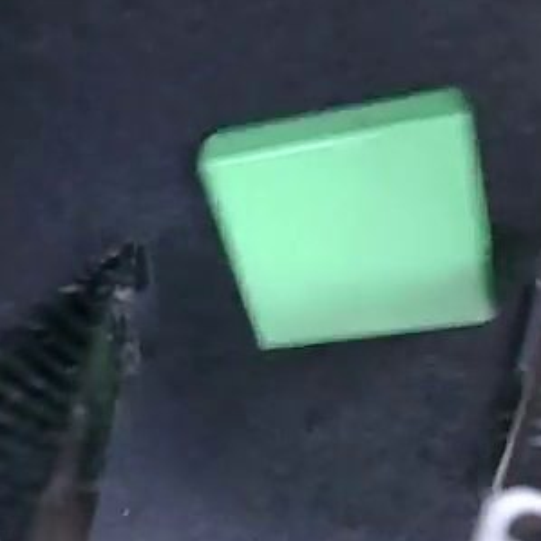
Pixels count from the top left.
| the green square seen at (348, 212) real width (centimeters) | 3.8 |
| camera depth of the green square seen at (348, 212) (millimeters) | 115 |
